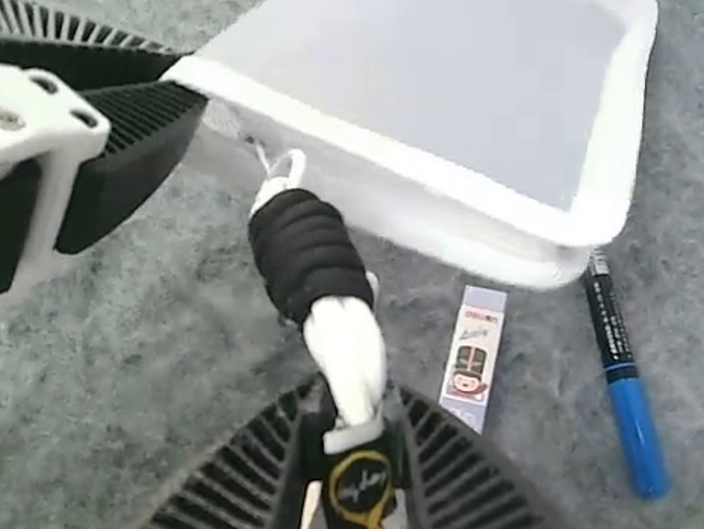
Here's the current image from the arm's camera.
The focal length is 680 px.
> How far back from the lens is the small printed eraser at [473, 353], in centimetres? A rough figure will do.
about 23 centimetres
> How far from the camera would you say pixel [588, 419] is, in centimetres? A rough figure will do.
about 24 centimetres
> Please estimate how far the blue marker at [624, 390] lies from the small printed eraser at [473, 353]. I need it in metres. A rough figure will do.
about 0.06 metres
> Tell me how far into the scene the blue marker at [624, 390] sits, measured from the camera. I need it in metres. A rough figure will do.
about 0.23 metres
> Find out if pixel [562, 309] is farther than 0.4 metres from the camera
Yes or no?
no
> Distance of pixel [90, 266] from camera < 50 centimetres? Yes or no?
yes
